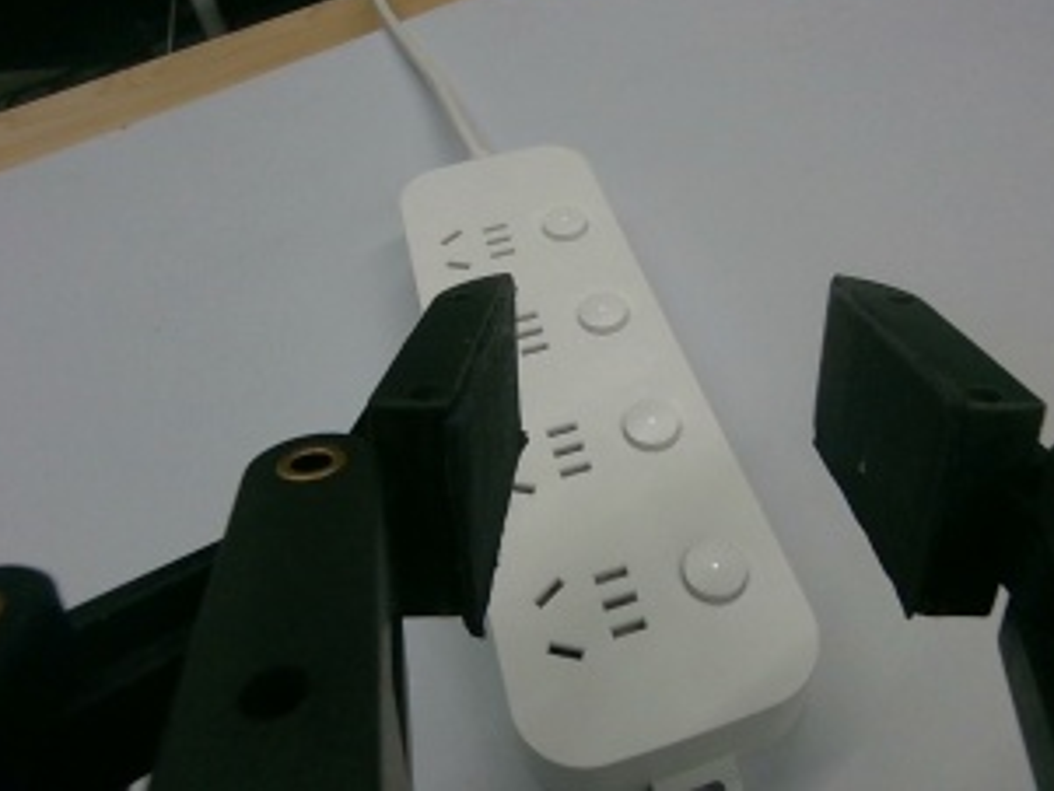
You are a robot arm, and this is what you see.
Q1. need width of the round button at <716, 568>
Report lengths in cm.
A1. 1.4 cm

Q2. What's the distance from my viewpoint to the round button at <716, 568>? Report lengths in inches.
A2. 6.7 in

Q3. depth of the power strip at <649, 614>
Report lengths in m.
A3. 0.167 m

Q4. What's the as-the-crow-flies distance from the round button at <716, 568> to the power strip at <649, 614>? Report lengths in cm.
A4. 1.8 cm

